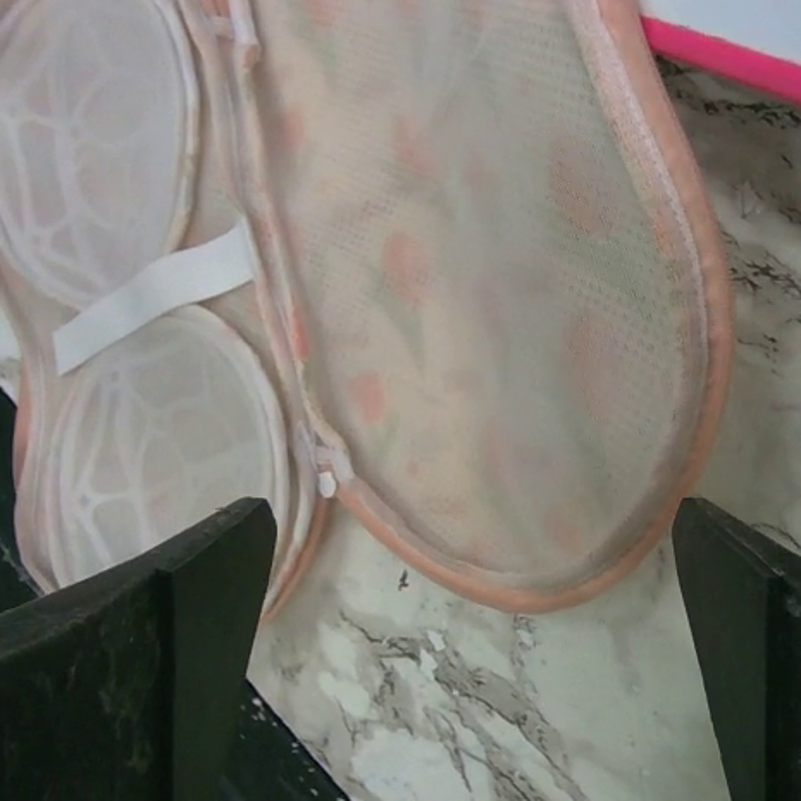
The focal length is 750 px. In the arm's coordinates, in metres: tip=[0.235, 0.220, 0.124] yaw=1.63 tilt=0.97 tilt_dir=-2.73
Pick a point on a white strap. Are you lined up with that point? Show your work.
White strap: pixel (211, 267)
Spot straight below the gripper: (582, 485)
Error right in the picture ≈ -0.167 m
Error up in the picture ≈ 0.083 m
Picture right, in the arm's axes = (cos(yaw), sin(yaw)) = (cos(1.63), sin(1.63)) = (-0.059, 0.998)
Picture up, in the arm's axes = (-sin(yaw), cos(yaw)) = (-0.998, -0.059)
Move = error right × picture right + error up × picture up = -0.167 × (-0.059, 0.998) + 0.083 × (-0.998, -0.059) = (-0.073, -0.172) m
Goal = tip + move = (0.235, 0.220) + (-0.073, -0.172) = (0.162, 0.048) m
Distance to move = √((-0.073)² + (-0.172)²) = 0.187 m
Lined up (within 0.02 m)? 0.187 ≥ 0.02, so no
